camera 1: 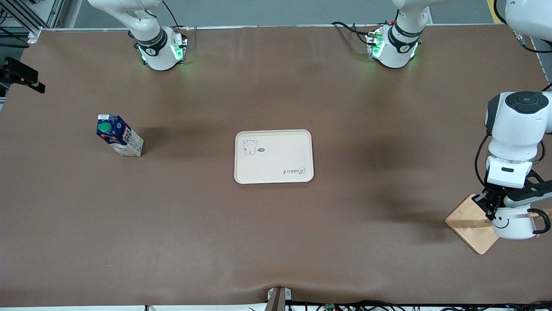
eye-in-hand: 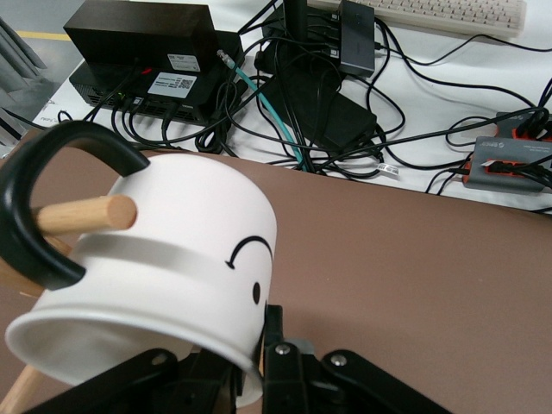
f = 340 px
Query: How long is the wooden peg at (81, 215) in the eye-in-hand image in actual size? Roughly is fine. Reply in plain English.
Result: Approximately 3 centimeters.
